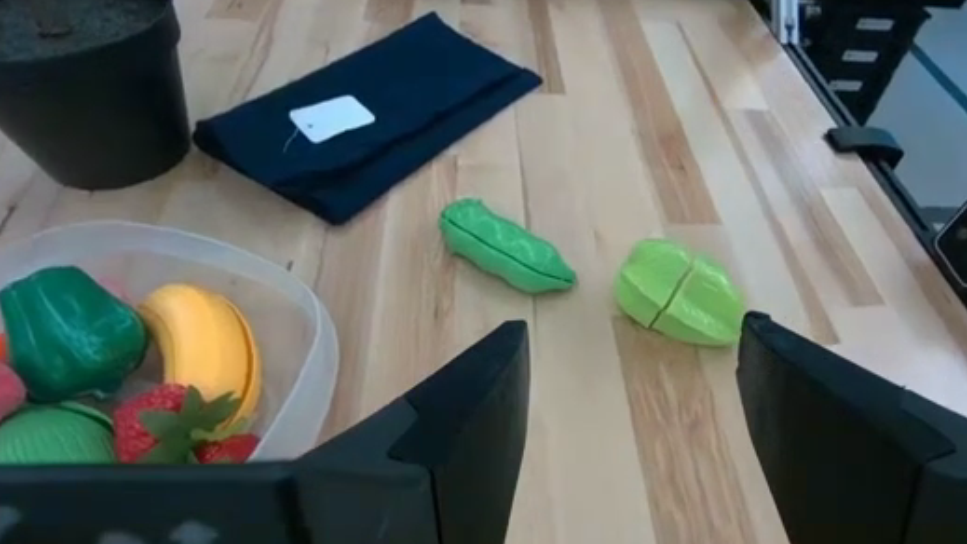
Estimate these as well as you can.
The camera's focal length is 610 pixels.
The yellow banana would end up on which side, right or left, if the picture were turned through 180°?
right
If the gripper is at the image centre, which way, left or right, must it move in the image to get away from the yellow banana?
right
